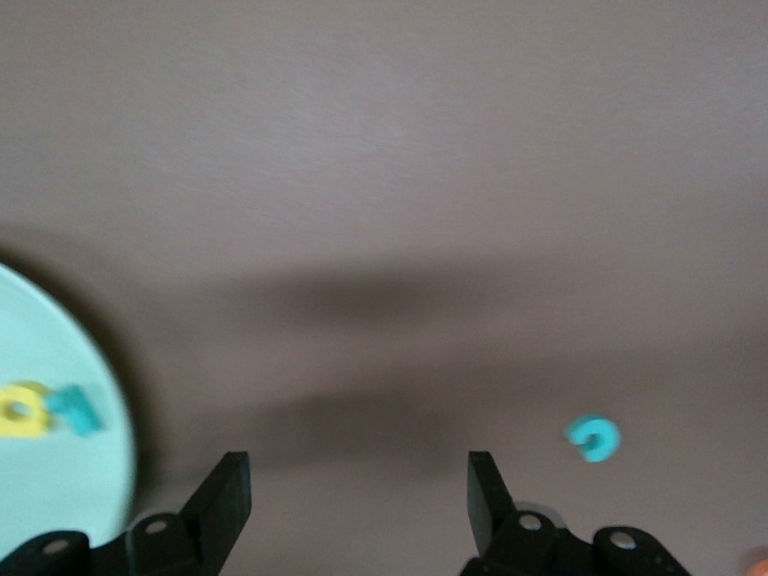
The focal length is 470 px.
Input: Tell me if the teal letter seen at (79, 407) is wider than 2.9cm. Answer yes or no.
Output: no
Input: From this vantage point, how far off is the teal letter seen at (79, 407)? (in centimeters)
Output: 21.5cm
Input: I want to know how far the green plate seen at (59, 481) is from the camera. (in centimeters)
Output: 22.2cm
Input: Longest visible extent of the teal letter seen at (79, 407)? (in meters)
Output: 0.026m
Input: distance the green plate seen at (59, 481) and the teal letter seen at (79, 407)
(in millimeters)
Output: 41mm
